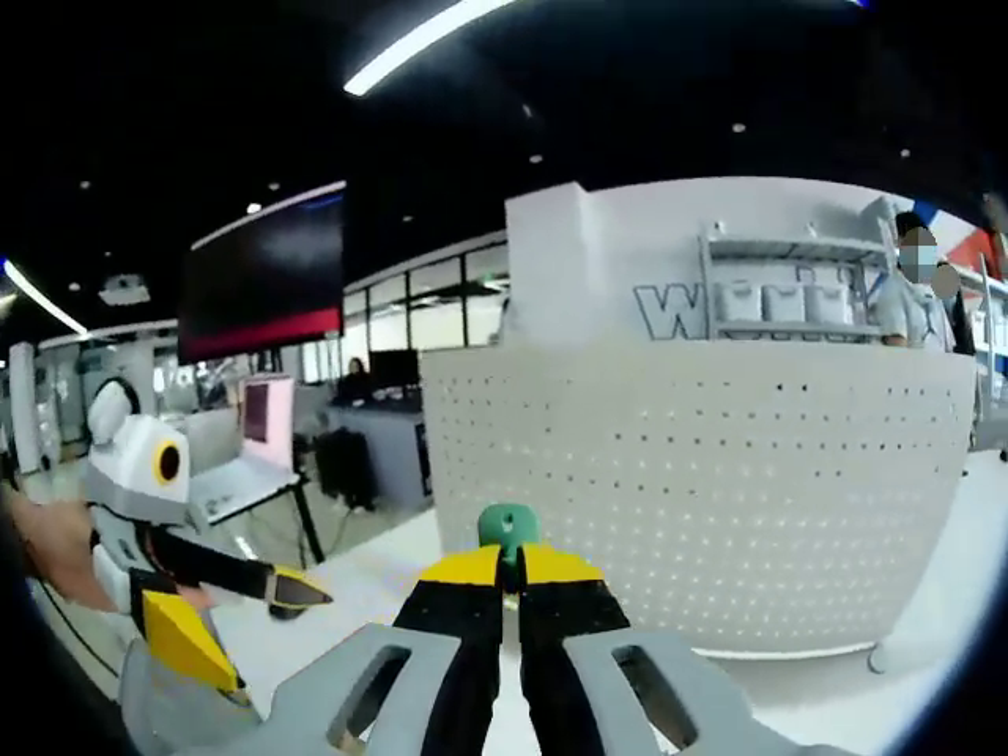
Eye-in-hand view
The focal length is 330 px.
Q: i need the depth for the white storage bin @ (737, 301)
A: 1.618 m.
